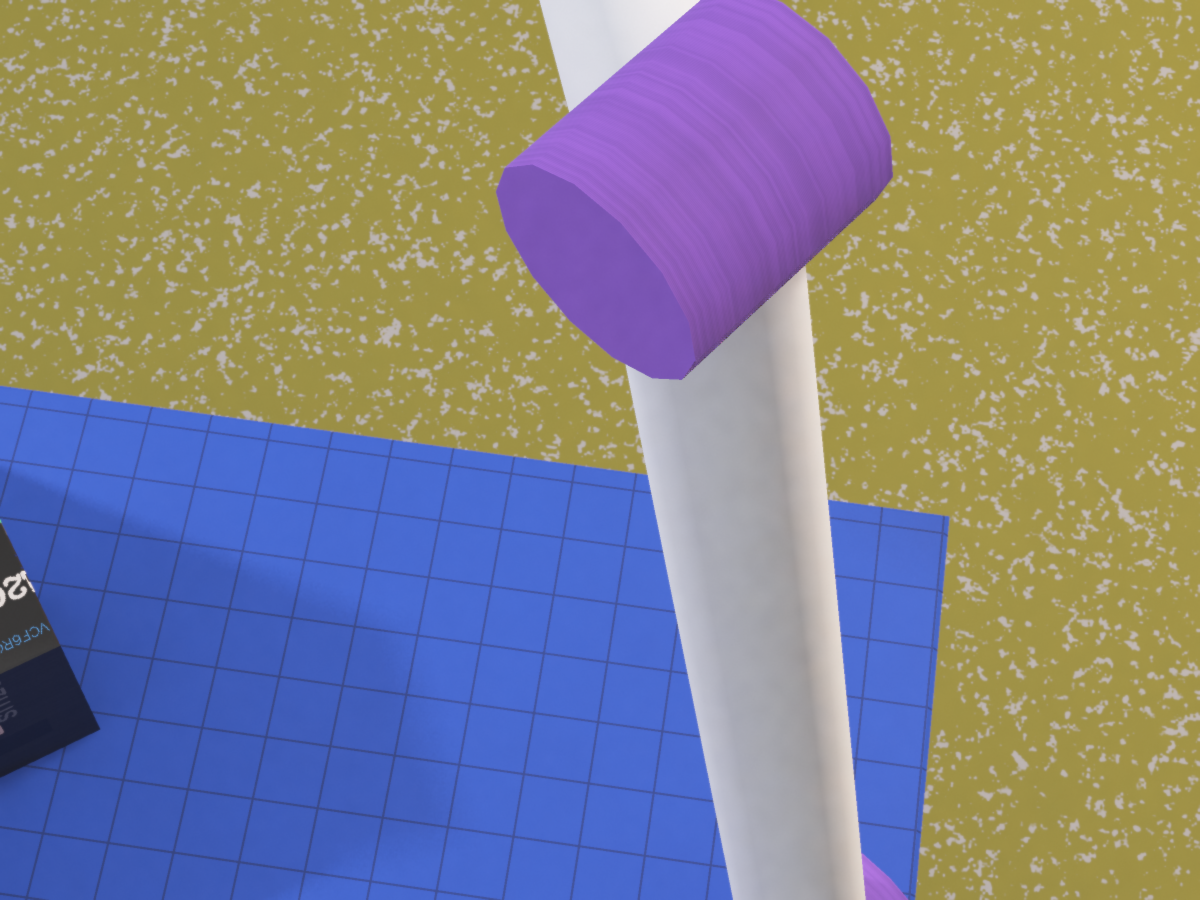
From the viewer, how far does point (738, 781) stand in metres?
0.70

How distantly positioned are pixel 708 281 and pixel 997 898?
1280 millimetres

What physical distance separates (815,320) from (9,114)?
65.9 cm

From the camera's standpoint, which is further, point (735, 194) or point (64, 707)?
point (64, 707)

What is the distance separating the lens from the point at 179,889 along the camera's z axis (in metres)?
0.99

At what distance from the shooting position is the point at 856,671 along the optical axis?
40.66 inches

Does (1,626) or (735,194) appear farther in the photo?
(1,626)

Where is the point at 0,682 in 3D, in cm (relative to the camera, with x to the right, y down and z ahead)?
(-22.6, 8.8, 93.3)

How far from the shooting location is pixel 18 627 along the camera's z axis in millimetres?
935

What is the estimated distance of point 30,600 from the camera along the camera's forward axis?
94.0 cm

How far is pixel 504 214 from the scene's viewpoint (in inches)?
20.28

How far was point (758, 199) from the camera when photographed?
48.7 cm

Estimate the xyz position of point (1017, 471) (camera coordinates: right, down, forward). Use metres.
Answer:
(0.310, 0.016, 1.838)

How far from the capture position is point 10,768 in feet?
3.29

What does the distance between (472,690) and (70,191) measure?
3.350 ft

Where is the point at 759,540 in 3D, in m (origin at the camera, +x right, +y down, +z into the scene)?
(0.038, 0.022, 0.588)

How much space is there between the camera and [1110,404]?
1864mm

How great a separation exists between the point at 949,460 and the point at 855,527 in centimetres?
79.4

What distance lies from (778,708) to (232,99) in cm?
140.5

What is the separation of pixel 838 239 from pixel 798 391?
4.560 feet
